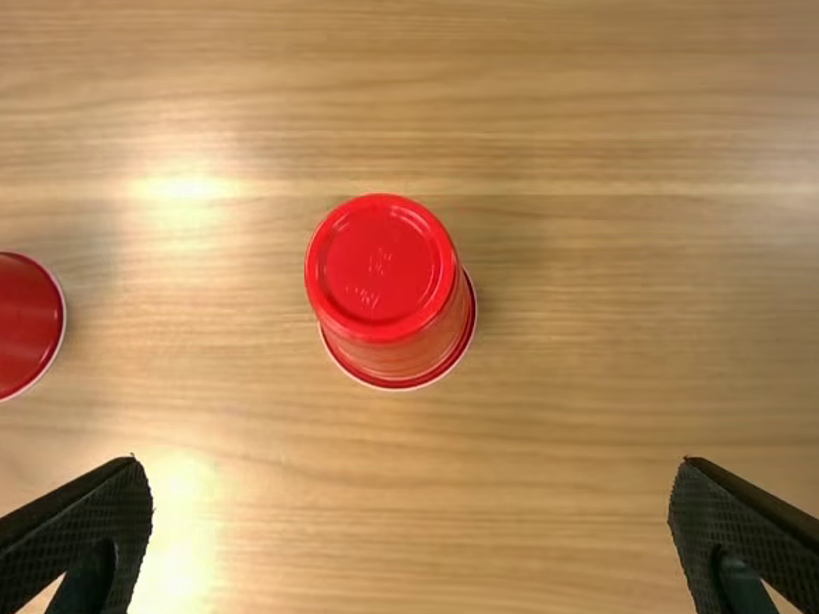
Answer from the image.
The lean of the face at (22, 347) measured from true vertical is 10°.
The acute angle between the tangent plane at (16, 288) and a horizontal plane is 83°.
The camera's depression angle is 81°.
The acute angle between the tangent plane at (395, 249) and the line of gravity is 88°.
